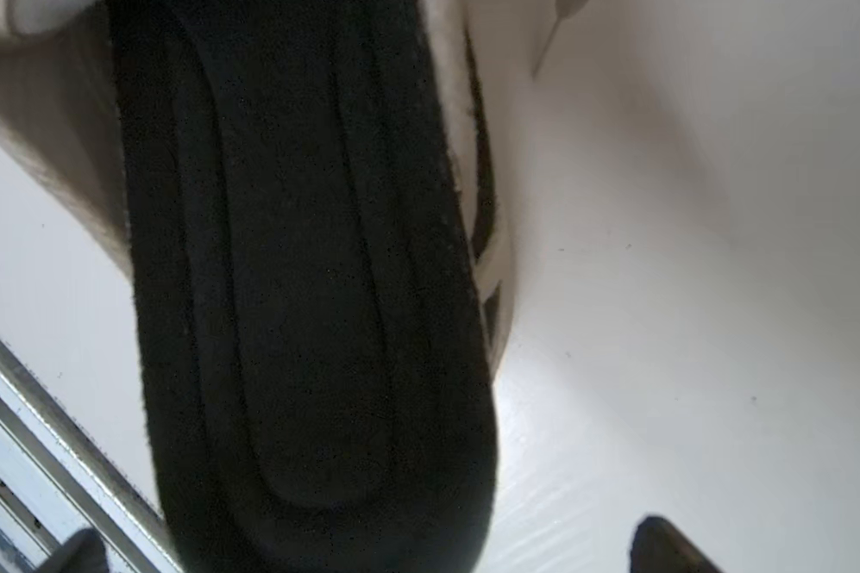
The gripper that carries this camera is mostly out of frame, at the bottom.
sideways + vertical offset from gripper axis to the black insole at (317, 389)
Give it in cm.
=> 0.6 cm left and 2.3 cm up
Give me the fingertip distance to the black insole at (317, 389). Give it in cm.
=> about 2.8 cm
